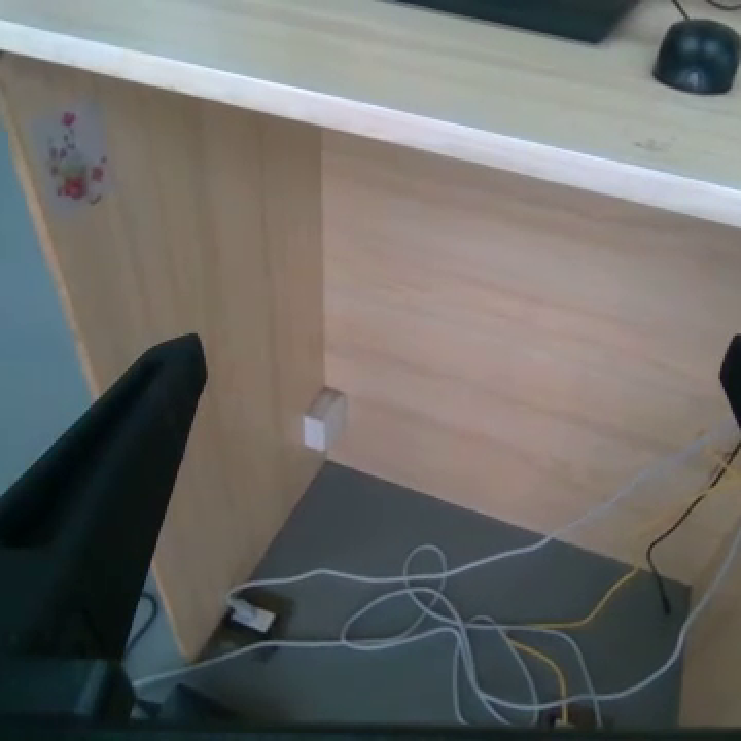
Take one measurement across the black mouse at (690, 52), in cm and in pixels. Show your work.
Real size: about 5.0 cm
Endpoints: (661, 43), (736, 68)
Apparent size = sqrt((736 - 661)^2 + (68 - 43)^2) = 79 px
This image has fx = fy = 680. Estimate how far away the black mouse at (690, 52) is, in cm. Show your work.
Depth = focal length * real size / apparent size = 680 * 5.0 / 79 = 43.0 cm
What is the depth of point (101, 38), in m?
0.36
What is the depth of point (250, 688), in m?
1.06
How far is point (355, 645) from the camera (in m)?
1.10
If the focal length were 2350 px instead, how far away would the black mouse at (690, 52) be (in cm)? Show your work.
Depth = focal length * real size / apparent size = 2350 * 5.0 / 79 = 148.7 cm
